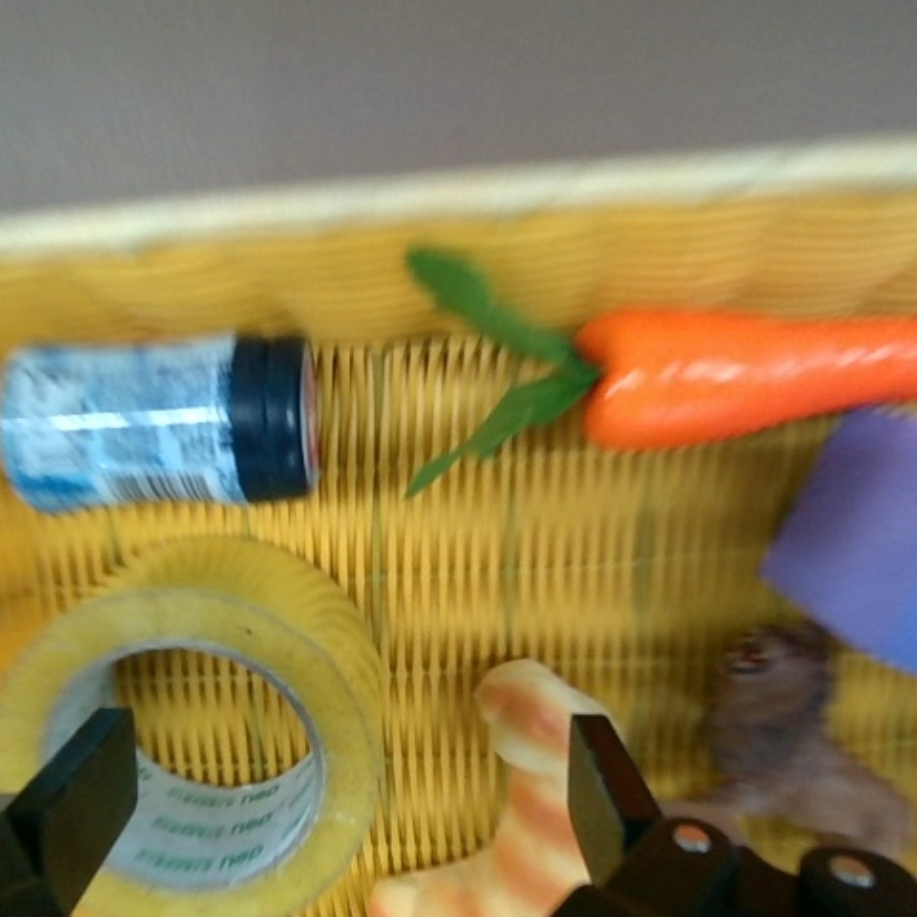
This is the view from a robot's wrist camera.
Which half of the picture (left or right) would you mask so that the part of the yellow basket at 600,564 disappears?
Right

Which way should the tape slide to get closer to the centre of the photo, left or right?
Right

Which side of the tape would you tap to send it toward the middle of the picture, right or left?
Left

